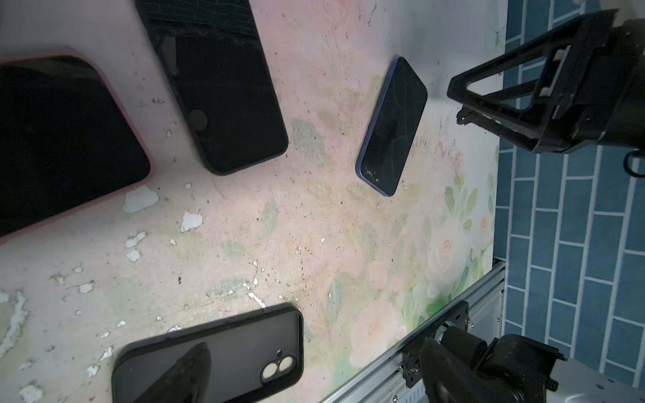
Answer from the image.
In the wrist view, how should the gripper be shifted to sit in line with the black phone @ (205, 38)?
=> left 75 millimeters and up 124 millimeters
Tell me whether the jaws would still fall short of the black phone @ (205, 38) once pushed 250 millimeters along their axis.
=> nope
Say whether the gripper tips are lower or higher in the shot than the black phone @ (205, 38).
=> lower
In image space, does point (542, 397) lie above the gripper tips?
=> nope
